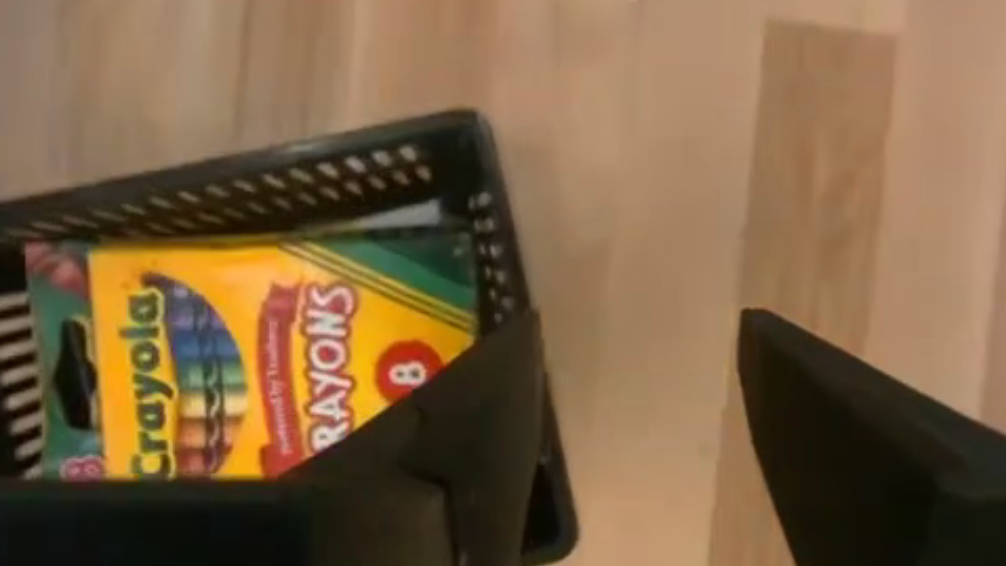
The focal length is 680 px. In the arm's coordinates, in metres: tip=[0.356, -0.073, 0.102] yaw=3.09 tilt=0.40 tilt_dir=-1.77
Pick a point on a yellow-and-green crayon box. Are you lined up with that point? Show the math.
Yellow-and-green crayon box: pixel (268, 369)
Where the gripper would land: (596, 294)
Offset right in the picture ≈ -0.088 m
Offset up in the picture ≈ -0.017 m
Picture right, in the arm's axes = (cos(yaw), sin(yaw)) = (cos(3.09), sin(3.09)) = (-0.999, 0.052)
Picture up, in the arm's axes = (-sin(yaw), cos(yaw)) = (-0.052, -0.999)
Move = offset right * picture right + offset up * picture up = -0.088 * (-0.999, 0.052) + (-0.017) * (-0.052, -0.999) = (0.089, 0.012) m
New position = tip + move = (0.356, -0.073) + (0.089, 0.012) = (0.445, -0.061) m
Distance to move = sqrt(0.089^2 + 0.012^2) = 0.090 m
Lined up (within 0.02 m)? 0.090 >= 0.02, so no
